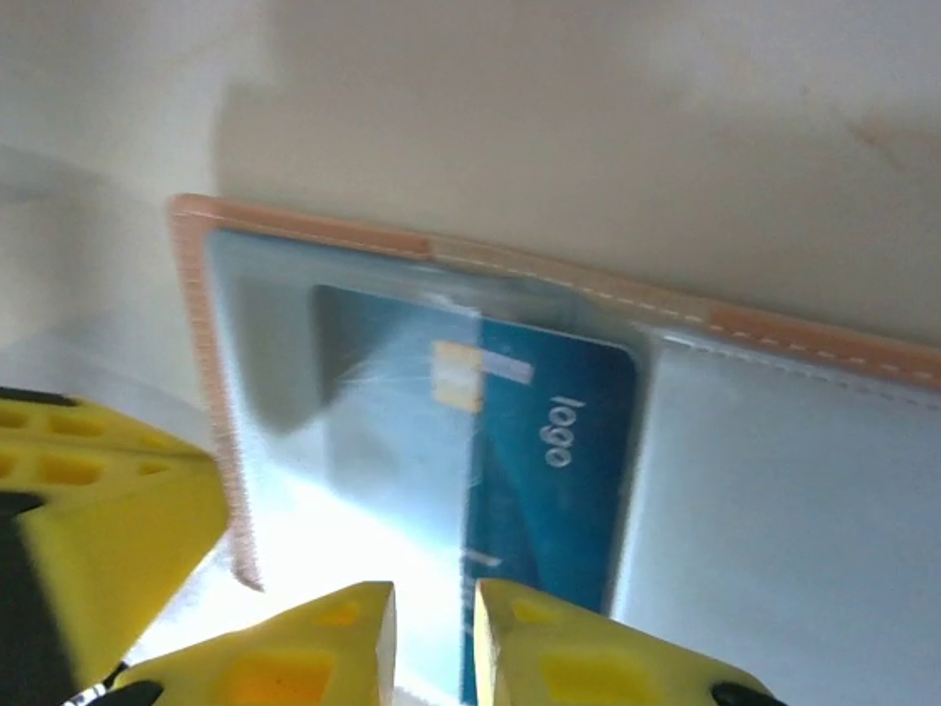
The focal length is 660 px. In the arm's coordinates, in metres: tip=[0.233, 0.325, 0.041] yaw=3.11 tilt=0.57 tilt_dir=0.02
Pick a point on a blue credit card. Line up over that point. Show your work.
Blue credit card: pixel (558, 391)
Where the gripper would land: (497, 539)
Offset right in the picture ≈ 0.007 m
Offset up in the picture ≈ 0.029 m
Picture right, in the arm's axes = (cos(yaw), sin(yaw)) = (cos(3.11), sin(3.11)) = (-1.000, 0.032)
Picture up, in the arm's axes = (-sin(yaw), cos(yaw)) = (-0.032, -1.000)
Move = offset right * picture right + offset up * picture up = 0.007 * (-1.000, 0.032) + 0.029 * (-0.032, -1.000) = (-0.008, -0.029) m
New position = tip + move = (0.233, 0.325) + (-0.008, -0.029) = (0.225, 0.296) m
Length of the move = sqrt((-0.008)^2 + (-0.029)^2) = 0.030 m
Already lined up (within 0.02 m)? 0.030 >= 0.02, so no
